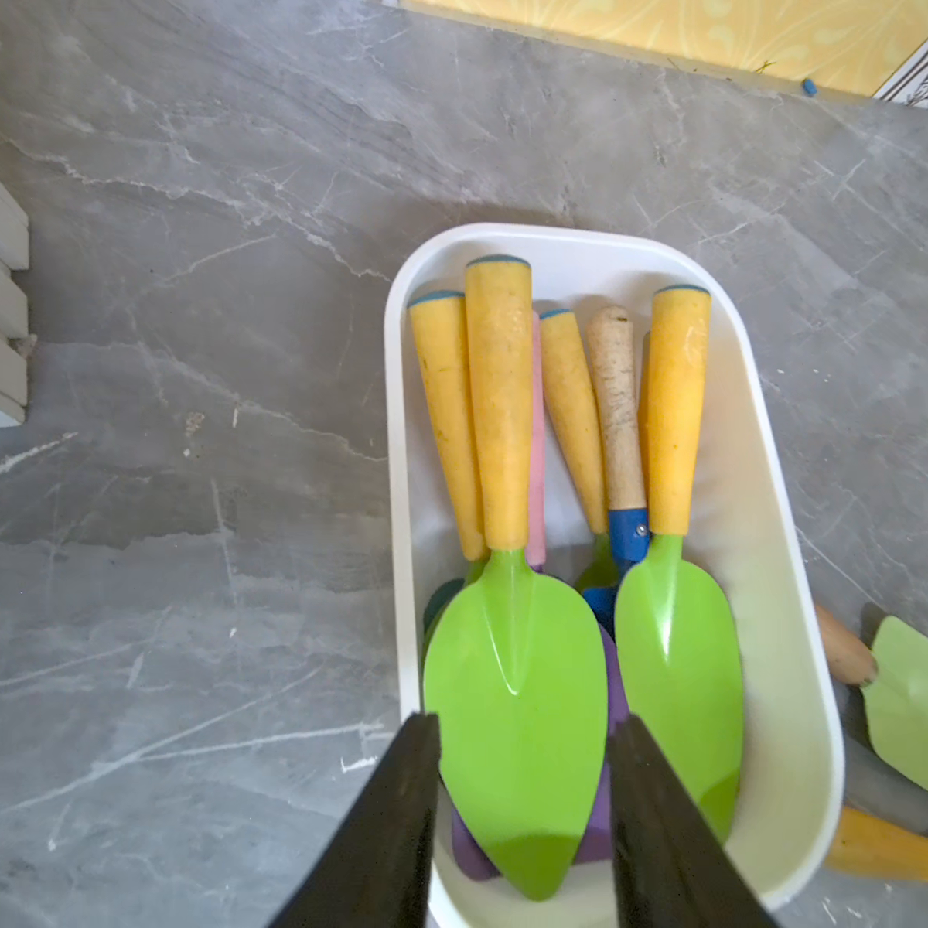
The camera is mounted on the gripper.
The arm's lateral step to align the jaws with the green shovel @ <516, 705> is 0.2 cm to the right.
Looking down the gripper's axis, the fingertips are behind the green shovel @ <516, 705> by 7.3 cm.
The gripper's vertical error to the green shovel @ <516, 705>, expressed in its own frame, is 8.3 cm down.
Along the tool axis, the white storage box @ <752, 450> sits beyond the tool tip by 14.6 cm.
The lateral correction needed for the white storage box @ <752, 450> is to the right.
